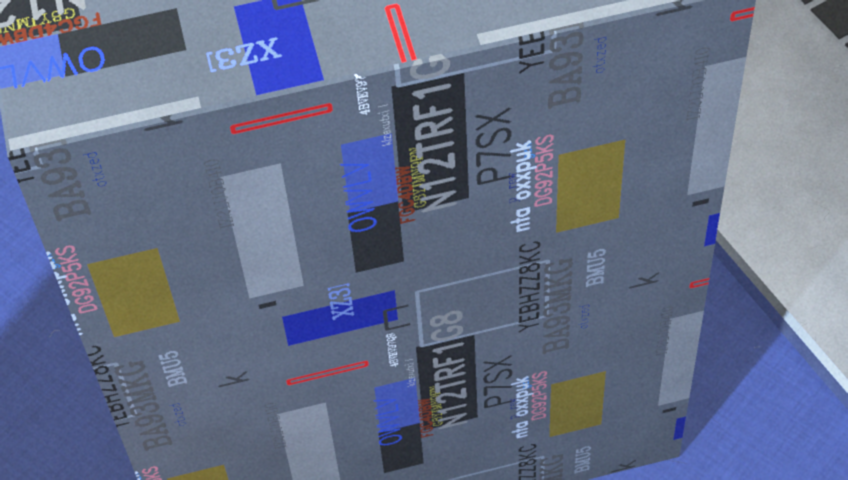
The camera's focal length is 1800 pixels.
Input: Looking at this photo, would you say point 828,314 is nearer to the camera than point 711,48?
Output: No.
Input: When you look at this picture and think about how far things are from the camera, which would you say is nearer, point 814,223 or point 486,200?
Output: point 486,200
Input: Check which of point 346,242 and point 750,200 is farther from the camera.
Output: point 750,200
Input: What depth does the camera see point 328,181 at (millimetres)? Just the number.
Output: 393
